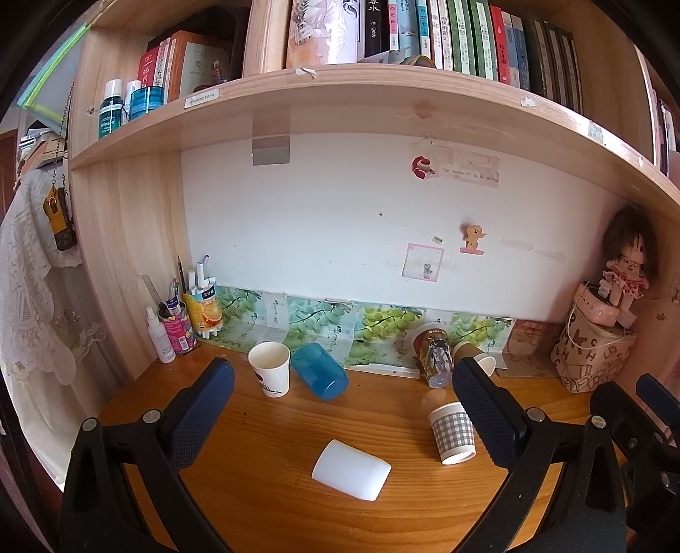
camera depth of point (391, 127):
325 millimetres.
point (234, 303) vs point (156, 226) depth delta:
169 millimetres.
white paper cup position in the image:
(270, 368)
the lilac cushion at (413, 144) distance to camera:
Lilac cushion not visible.
